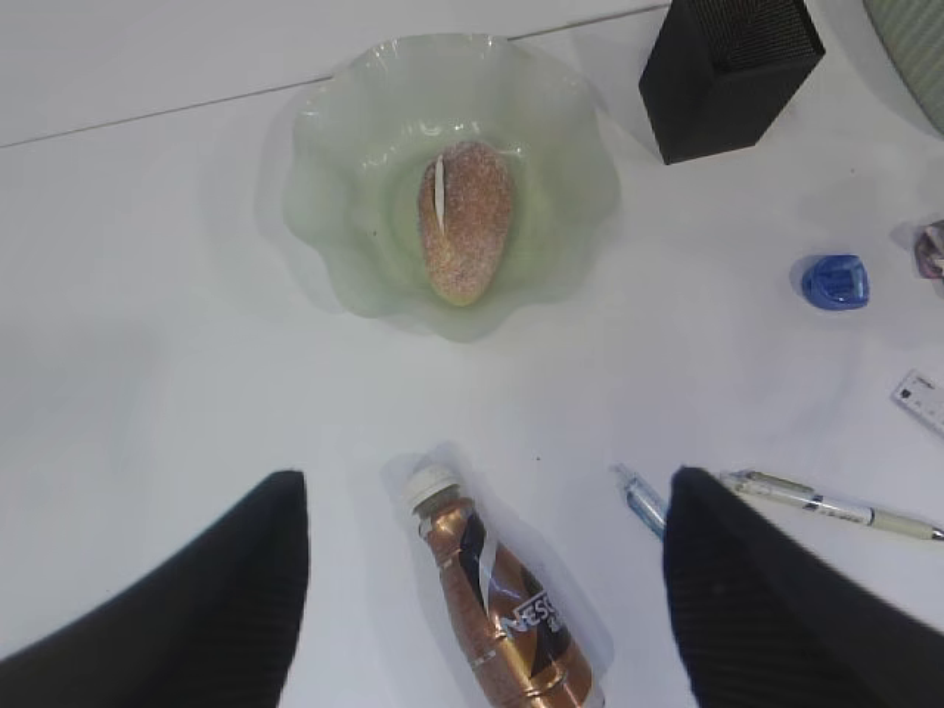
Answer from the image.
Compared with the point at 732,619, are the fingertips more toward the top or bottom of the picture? Top.
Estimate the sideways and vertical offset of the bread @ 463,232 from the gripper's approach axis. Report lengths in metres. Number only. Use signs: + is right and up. (-0.010, -0.034)
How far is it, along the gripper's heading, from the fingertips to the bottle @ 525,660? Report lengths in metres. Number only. 0.197
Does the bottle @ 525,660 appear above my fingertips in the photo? No.
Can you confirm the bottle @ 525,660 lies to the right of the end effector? Yes.
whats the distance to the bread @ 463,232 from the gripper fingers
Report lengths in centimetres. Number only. 34.8
